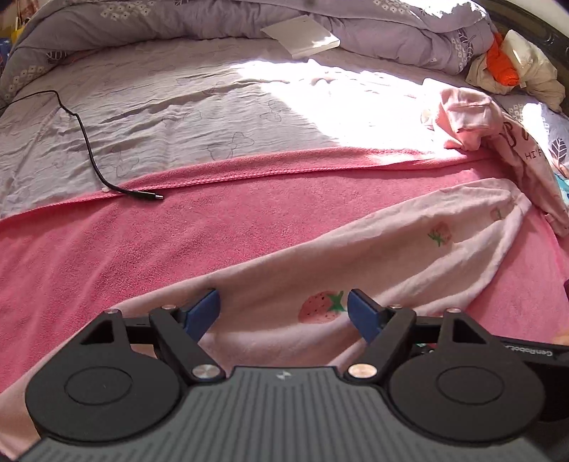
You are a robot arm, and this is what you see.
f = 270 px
Q: Camera distance of the spot at pixel 379,290?
A: 184 mm
Q: Who is nearer to the camera, the spot at pixel 440,28 or the spot at pixel 298,280?
A: the spot at pixel 298,280
Q: camera to the spot at pixel 154,281 distance pls
A: 163 mm
Q: What's the range from the camera to the spot at pixel 189,316?
A: 105 mm
Q: What is the depth value of the spot at pixel 248,193?
A: 223 mm
Q: Compute the depth of the spot at pixel 128,295 in camera coordinates.
A: 153 mm
Q: distance the spot at pixel 379,290 and the spot at pixel 154,281
A: 159 mm
